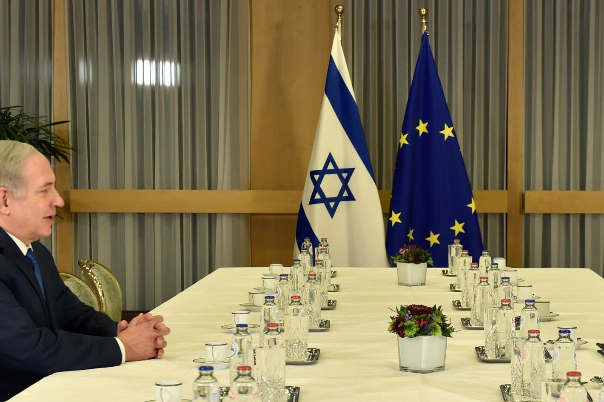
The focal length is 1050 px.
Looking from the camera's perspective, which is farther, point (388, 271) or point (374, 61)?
point (374, 61)

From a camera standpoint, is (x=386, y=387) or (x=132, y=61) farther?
(x=132, y=61)

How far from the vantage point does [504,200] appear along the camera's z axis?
739 cm

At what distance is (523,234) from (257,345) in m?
5.12

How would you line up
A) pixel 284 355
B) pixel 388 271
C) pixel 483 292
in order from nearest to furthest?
pixel 284 355, pixel 483 292, pixel 388 271

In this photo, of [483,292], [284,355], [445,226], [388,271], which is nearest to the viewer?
[284,355]

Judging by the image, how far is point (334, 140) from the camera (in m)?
7.01

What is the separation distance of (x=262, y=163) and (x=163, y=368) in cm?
446

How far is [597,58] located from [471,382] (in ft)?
16.4

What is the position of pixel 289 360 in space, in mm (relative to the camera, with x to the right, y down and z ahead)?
(-36, 469, 3114)

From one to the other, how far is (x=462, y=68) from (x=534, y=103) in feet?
1.86

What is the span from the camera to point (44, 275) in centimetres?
356

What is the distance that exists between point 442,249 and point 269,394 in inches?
178

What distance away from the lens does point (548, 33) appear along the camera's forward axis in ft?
24.0

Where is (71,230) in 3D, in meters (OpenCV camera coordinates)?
(-1.64, 0.21, 7.65)

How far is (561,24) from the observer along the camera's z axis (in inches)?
287

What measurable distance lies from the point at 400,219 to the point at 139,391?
14.5ft

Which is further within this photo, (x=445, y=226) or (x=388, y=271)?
(x=445, y=226)

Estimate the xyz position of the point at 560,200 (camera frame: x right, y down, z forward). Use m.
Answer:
(1.83, 0.00, 7.34)

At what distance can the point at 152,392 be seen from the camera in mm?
2773

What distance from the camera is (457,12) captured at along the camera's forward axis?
7.35 m

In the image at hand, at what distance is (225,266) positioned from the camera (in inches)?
301

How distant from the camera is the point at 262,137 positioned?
24.5 ft
